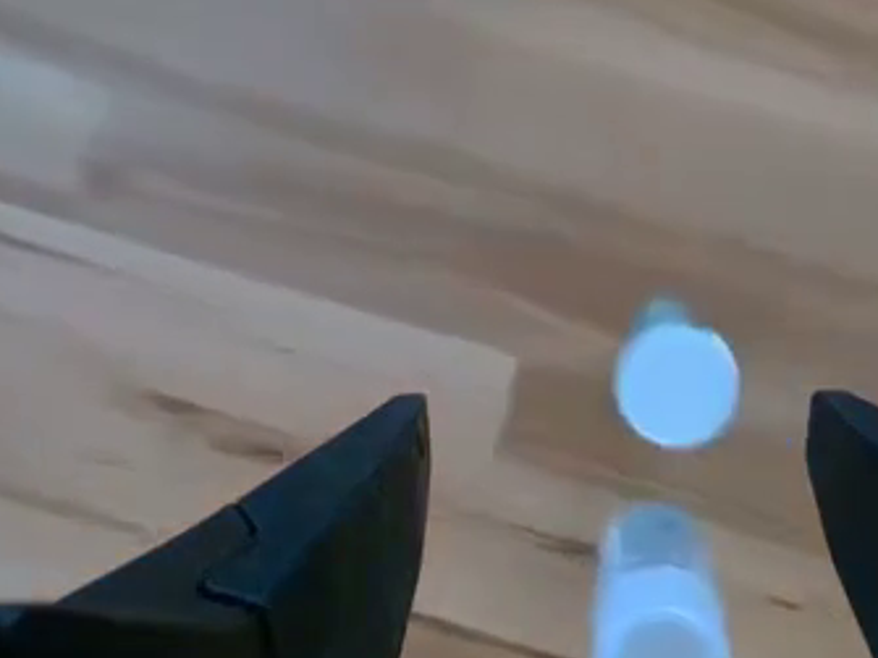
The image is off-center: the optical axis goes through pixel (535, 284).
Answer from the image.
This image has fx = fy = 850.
How far is the small bottle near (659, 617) from the fingertips along the camera's axes (x right, y down, z forward)? Express x, y, z in centimetres as the signed offset from the fingertips to it. (1.5, 5.9, 8.6)
